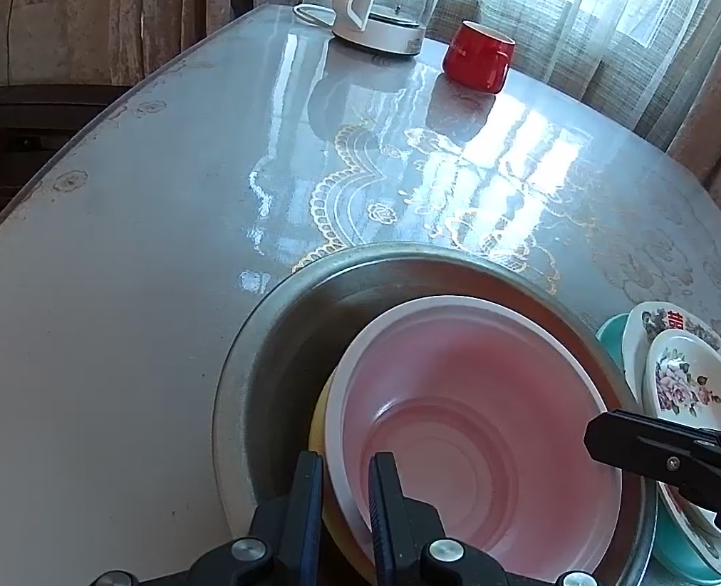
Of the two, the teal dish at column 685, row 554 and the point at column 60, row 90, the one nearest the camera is the teal dish at column 685, row 554.
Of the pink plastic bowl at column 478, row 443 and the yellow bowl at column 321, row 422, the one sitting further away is the pink plastic bowl.
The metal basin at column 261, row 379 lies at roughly 129 mm from the camera.
